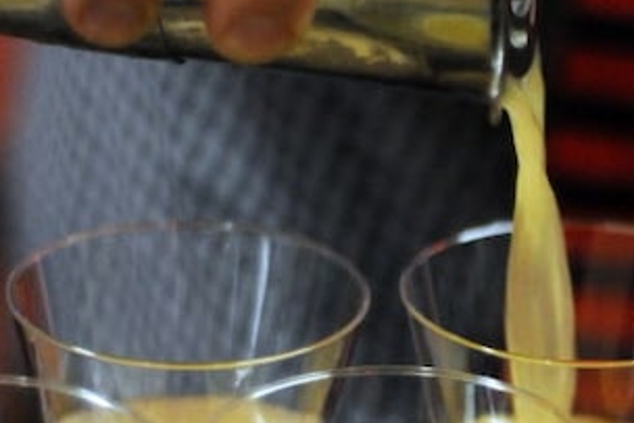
[request] Is the stream of pouring liquid at (537,259) at less than 20 inches from the camera? Answer yes or no.
[reply] no
[request] Is the spot at (616,313) at less than 60 inches from the camera? Answer yes or no.
[reply] yes
[request] Is the spot at (326,405) at less than 62 inches from the camera? Answer yes or no.
[reply] yes
[request] Is the spot at (495,169) at less than 80 inches from the camera? Answer yes or no.
[reply] yes
[request] Is the spot at (153,132) at less than 50 inches from the camera? Answer yes or no.
[reply] yes
[request] In the actual world, the stream of pouring liquid at (537,259) is how far from the spot at (616,313)?
[reply] 1.5 inches
[request] Estimate how far the spot at (495,169) lies from the spot at (153,132) in the physical scene.
[reply] 3.5 inches
